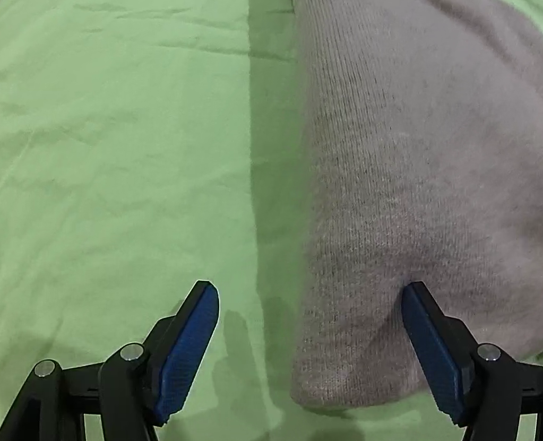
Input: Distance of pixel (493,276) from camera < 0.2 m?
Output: Yes
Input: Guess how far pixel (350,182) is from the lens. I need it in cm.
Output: About 10.7 cm
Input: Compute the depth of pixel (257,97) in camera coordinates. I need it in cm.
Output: About 17.2 cm
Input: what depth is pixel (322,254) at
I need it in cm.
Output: About 10.7 cm
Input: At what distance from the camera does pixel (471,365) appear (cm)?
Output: About 6.4 cm
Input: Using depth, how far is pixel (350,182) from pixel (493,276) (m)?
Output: About 0.077 m
